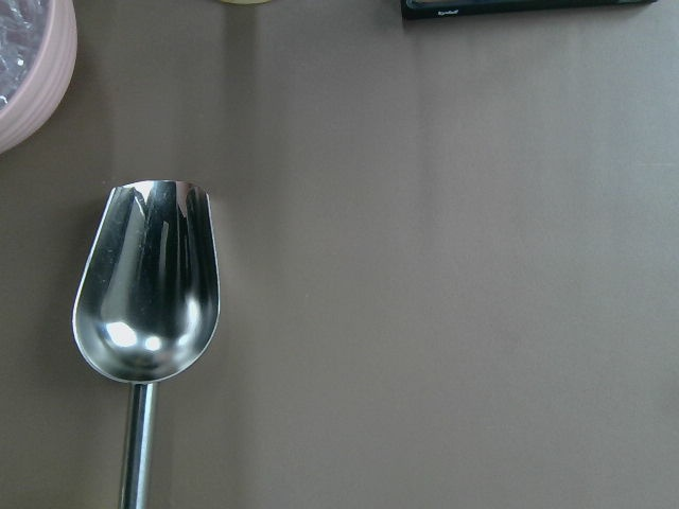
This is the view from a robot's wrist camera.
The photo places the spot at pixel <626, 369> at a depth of 15.5 inches.
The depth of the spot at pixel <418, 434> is 15.1 inches.
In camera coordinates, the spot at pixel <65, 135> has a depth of 14.8 inches.
